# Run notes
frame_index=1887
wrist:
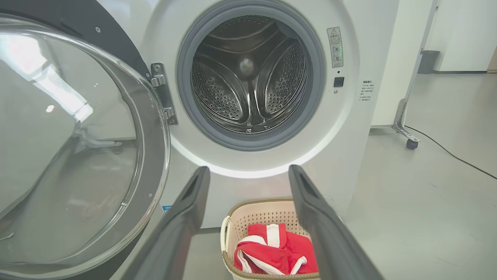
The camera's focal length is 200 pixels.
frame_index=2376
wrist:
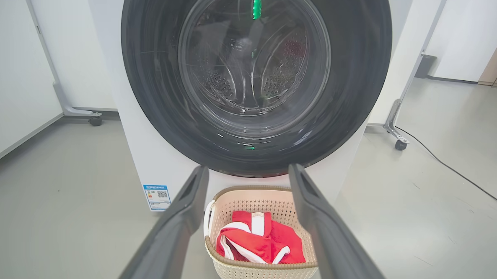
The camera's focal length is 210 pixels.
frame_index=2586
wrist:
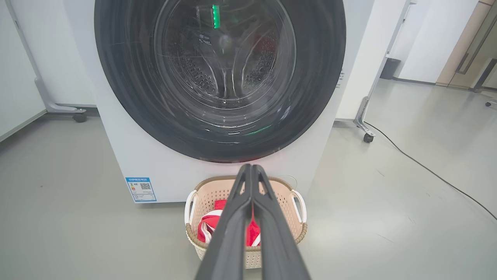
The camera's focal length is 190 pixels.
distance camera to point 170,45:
0.385 metres
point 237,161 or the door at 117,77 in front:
The door at 117,77
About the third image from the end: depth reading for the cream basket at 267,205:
0.572 metres
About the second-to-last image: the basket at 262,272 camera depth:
0.392 metres
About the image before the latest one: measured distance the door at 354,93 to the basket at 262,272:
0.396 metres
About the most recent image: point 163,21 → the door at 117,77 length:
0.141 metres
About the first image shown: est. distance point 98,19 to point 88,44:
0.068 metres
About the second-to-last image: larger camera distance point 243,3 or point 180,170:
Point 180,170
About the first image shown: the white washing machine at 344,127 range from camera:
0.479 metres
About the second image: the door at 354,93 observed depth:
0.400 metres
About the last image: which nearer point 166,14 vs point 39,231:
Point 166,14
